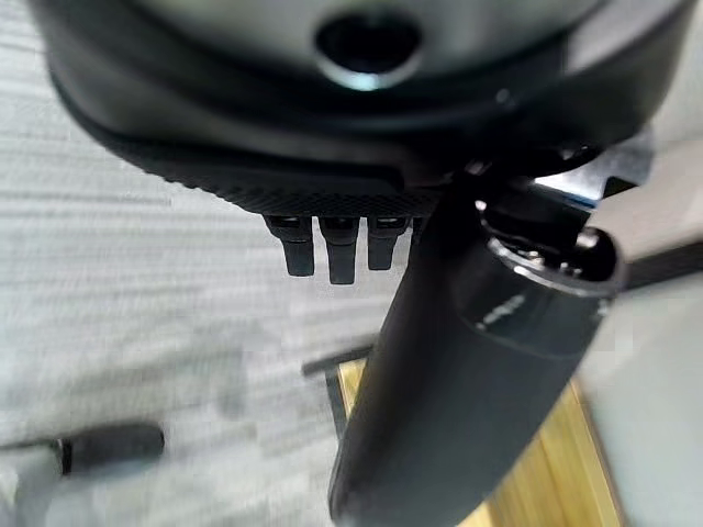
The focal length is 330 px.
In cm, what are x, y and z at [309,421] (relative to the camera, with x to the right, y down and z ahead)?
(-10.4, 25.8, 59.5)

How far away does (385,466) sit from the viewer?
0.063 metres

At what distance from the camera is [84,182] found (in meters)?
0.520

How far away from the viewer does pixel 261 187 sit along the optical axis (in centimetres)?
7.0

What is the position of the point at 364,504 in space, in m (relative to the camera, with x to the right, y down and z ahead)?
(-0.001, 0.048, 0.070)

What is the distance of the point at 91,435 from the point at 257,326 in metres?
0.262

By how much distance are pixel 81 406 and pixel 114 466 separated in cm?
9.5

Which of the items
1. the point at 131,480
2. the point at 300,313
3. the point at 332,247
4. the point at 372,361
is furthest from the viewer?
the point at 300,313

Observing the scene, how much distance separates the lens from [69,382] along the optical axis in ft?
1.500

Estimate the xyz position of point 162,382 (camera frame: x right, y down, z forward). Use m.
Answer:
(-0.312, 0.161, 0.506)

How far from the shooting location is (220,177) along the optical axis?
6.4 centimetres

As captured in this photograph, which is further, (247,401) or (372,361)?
(247,401)

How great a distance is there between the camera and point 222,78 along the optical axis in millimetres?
47

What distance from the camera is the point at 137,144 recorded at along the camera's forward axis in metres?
0.058

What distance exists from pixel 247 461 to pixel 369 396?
0.577 m

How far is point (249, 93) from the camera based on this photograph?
1.90 inches

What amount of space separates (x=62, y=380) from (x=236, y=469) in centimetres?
27.8

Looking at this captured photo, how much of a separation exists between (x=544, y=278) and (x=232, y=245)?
2.053ft

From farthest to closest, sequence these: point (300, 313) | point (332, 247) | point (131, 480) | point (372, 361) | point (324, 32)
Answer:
point (300, 313), point (131, 480), point (332, 247), point (372, 361), point (324, 32)

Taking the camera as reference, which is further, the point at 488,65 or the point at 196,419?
the point at 196,419

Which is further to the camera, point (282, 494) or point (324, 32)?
point (282, 494)

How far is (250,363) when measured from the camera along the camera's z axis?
1.876 ft

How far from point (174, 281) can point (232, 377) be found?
0.185 meters
